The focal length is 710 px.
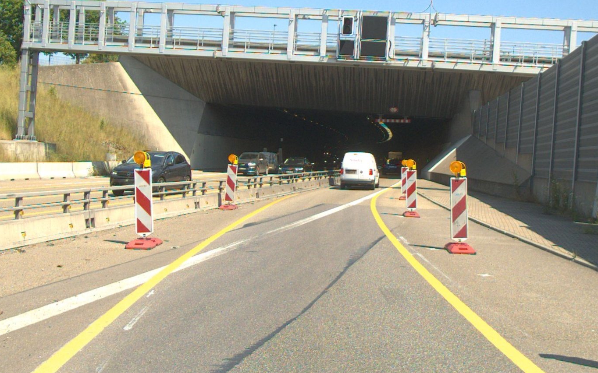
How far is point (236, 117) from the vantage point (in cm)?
7292

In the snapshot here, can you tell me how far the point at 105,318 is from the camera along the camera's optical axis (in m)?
6.58

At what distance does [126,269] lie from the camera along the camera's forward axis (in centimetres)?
935

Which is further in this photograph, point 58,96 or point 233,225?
point 58,96

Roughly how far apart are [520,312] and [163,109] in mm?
54154

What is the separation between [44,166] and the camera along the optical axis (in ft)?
120

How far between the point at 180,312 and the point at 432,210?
15772mm

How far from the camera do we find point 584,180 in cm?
2235

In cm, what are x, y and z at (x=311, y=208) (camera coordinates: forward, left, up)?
(2098, -38, -61)

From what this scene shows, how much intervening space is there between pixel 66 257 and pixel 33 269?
114 cm

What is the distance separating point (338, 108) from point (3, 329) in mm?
56040

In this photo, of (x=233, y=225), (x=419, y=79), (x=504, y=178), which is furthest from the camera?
(x=419, y=79)

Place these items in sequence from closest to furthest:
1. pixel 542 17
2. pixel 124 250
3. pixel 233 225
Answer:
pixel 124 250 → pixel 233 225 → pixel 542 17

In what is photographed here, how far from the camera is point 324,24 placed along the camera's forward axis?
37.8 meters

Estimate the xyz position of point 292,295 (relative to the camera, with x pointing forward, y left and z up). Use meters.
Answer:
(8.03, 0.08, -1.17)

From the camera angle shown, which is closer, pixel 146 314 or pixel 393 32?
pixel 146 314

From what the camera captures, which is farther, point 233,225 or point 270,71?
point 270,71

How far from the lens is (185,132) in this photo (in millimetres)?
60135

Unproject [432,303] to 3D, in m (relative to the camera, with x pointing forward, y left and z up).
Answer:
(7.78, -1.44, -1.21)

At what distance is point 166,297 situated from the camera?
25.2 ft

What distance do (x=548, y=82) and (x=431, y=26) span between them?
30.4 feet

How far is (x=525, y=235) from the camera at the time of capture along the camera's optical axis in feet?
48.1

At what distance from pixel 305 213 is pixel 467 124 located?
4027 centimetres
